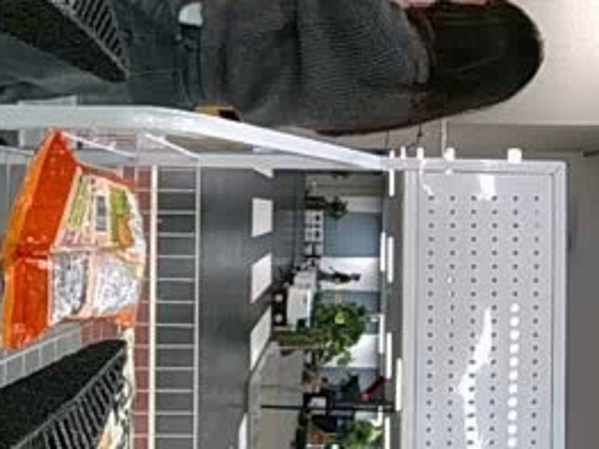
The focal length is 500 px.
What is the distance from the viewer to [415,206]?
0.58 m

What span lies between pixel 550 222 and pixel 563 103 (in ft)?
6.08

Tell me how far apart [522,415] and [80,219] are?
538mm

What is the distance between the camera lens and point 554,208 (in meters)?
0.57

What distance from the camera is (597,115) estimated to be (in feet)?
6.94

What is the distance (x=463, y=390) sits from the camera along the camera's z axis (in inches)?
22.94

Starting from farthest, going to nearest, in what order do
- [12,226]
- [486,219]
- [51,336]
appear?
[486,219]
[51,336]
[12,226]

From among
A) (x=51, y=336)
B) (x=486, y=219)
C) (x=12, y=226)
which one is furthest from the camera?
(x=486, y=219)

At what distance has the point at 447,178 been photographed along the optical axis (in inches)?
22.62

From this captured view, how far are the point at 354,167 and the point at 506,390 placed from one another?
1.075 ft

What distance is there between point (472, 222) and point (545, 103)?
73.17 inches

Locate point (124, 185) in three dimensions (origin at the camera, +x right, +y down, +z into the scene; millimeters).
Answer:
(-171, -38, 491)

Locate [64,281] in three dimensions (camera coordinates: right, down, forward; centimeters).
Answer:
(-18.0, 4.4, 39.1)

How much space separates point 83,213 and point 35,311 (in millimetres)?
82

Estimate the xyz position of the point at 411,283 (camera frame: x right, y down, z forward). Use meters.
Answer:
(0.132, 0.070, 0.578)

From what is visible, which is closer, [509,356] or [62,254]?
[62,254]

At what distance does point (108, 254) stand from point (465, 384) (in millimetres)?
425

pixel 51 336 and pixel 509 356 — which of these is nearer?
pixel 51 336

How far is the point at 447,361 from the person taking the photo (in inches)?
22.87

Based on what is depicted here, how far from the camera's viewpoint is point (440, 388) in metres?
0.58

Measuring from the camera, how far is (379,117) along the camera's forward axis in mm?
958

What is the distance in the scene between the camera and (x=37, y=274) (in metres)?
0.38
